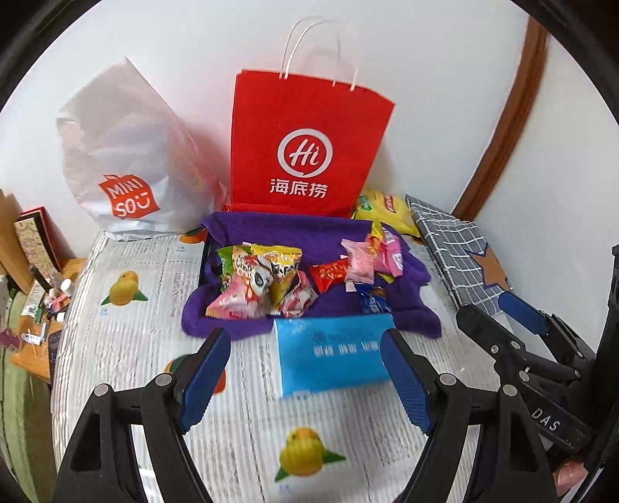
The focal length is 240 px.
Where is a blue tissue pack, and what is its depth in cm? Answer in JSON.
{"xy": [323, 353], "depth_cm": 24.2}
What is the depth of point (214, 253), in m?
0.35
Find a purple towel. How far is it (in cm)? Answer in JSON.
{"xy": [319, 236], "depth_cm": 44.0}
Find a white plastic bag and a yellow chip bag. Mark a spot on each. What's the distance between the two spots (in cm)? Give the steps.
White plastic bag: at (136, 170), depth ≈ 23.9 cm
Yellow chip bag: at (284, 259), depth ≈ 29.6 cm
Gap across the image ≈ 23.4 cm
Depth gap = 29.6 − 23.9 = 5.7 cm
Straight-line distance = √(gap across the image² + depth gap²) = √(23.4² + 5.7²) = 24.1 cm
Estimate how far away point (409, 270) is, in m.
0.38
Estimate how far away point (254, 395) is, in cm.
25.1
